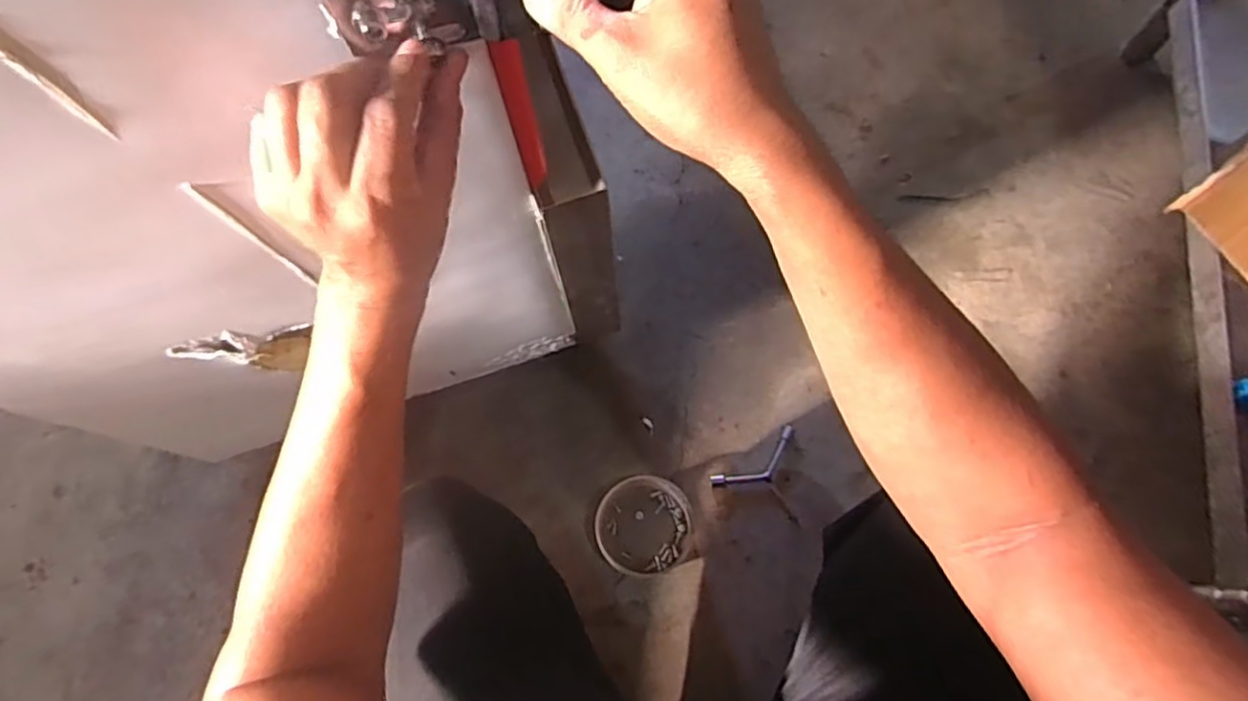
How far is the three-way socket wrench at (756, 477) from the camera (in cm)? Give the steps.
Edge pixels: (791, 424), (791, 521)
Real size parallel to the image plane ≈ 12.8 cm
Size in the image = 521 - 424 = 97 px
Focal length ≈ 670 px
Depth = focal length · real size / size in the image = 670 · 12.8 / 97 = 88.4 cm
